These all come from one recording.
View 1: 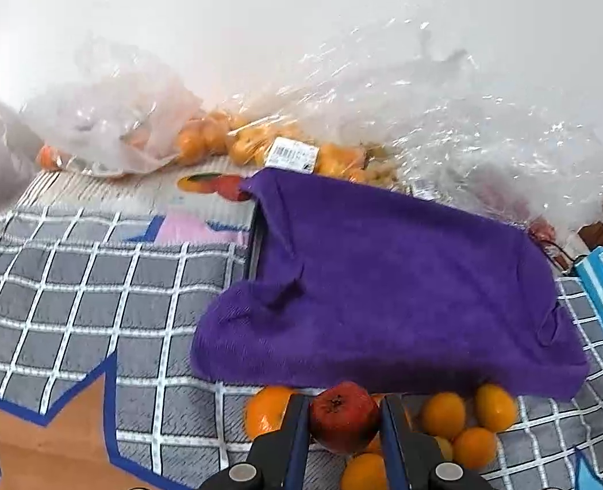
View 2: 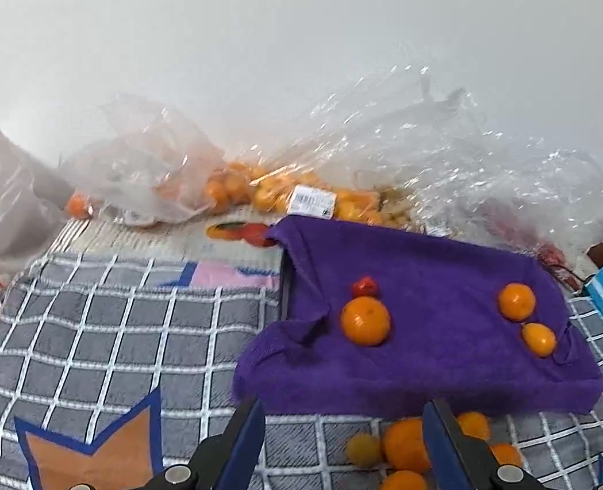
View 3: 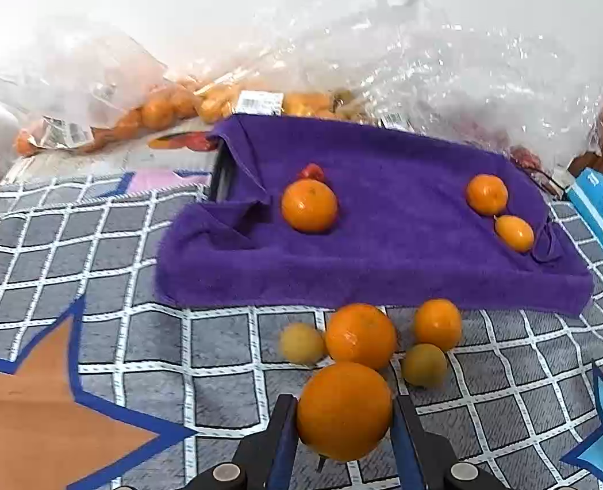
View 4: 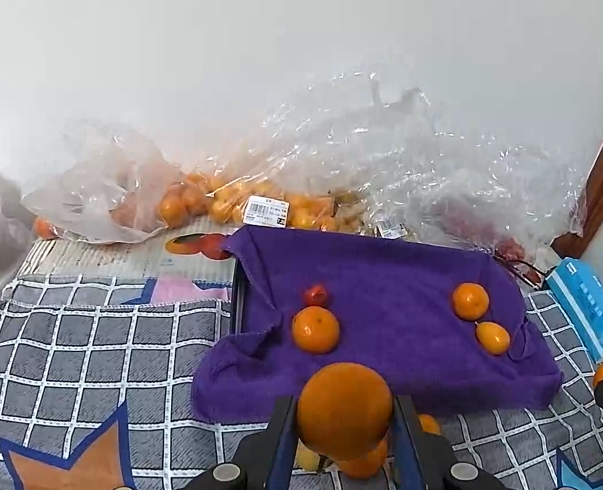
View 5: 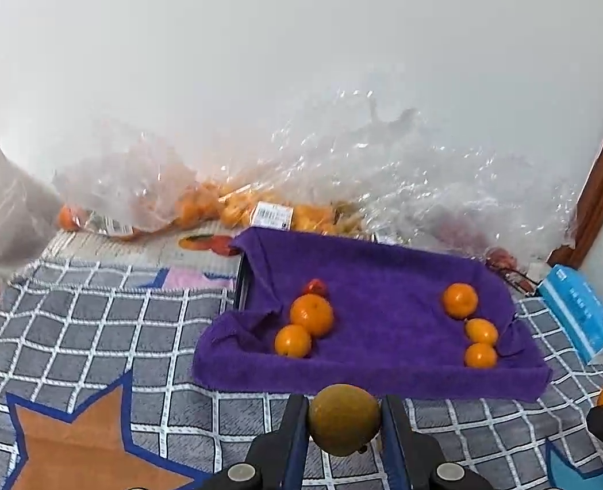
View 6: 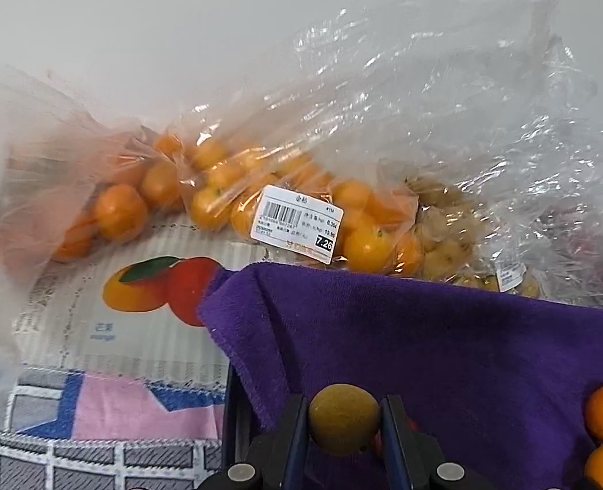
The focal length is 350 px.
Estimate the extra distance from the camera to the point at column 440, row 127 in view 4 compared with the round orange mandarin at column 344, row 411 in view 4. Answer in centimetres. 37.8 cm
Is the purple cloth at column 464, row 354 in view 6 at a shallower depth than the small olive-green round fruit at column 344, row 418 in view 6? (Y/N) N
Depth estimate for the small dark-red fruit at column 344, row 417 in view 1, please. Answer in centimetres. 9.9 cm
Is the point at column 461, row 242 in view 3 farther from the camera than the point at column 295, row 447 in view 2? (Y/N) Y
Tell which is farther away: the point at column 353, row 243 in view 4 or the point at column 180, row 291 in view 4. The point at column 353, row 243 in view 4
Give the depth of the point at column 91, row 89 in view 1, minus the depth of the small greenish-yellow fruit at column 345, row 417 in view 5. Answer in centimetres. 13.7 cm
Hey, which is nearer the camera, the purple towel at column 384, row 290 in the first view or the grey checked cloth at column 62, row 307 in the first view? The grey checked cloth
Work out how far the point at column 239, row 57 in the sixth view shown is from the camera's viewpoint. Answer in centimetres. 24.0 cm
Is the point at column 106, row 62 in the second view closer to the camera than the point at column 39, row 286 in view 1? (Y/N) N
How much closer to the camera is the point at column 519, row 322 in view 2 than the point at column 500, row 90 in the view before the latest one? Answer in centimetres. 16.6 cm
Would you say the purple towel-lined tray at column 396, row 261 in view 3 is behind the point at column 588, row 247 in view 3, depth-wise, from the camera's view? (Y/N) N
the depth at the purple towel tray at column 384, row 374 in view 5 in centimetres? 27.0 cm
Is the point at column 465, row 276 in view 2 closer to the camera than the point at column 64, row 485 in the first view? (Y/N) N
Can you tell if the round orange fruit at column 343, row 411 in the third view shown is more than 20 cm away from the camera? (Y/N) N
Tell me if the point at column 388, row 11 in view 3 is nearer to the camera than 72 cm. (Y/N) Y
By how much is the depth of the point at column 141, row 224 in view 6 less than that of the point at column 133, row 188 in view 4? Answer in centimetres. 9.9 cm
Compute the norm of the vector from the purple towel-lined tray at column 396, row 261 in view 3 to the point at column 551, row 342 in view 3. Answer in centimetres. 15.4 cm
